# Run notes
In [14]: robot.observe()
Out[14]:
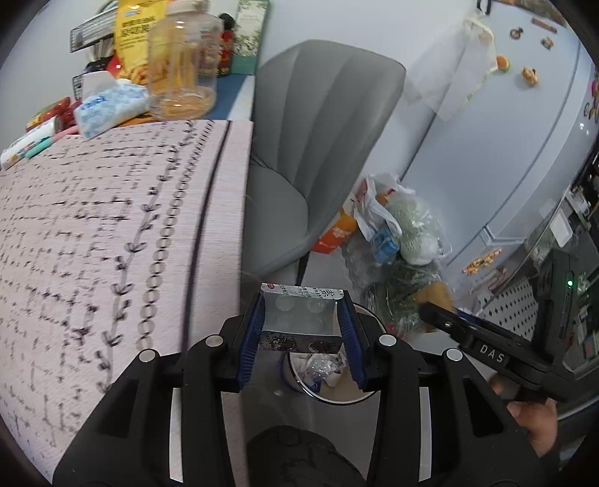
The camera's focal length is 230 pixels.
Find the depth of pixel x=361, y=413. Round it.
71 centimeters

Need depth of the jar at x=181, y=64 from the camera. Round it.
23 centimeters

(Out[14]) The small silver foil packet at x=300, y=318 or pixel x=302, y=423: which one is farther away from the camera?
pixel x=302, y=423

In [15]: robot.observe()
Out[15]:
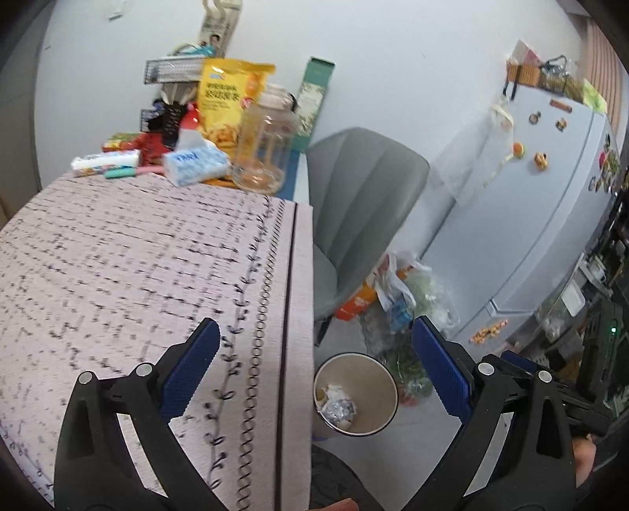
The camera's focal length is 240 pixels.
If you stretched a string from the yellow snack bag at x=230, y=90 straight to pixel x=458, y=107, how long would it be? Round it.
87 centimeters

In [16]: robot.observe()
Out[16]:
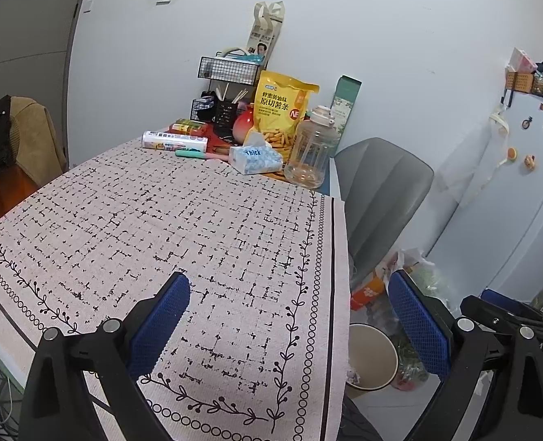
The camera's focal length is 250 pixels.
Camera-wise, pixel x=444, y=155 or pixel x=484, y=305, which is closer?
pixel x=484, y=305

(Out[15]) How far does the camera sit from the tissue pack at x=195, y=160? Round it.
43 centimeters

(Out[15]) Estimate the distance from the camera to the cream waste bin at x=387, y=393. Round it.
58 centimeters

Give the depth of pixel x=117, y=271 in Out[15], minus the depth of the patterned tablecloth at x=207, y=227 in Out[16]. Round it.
-21 centimeters

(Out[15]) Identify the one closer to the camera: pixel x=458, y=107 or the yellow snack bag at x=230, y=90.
the yellow snack bag at x=230, y=90

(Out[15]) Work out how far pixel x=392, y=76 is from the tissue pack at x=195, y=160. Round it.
76 centimeters

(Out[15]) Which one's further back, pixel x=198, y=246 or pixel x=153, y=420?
pixel x=198, y=246

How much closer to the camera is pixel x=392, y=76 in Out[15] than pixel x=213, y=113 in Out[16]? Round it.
28 centimeters

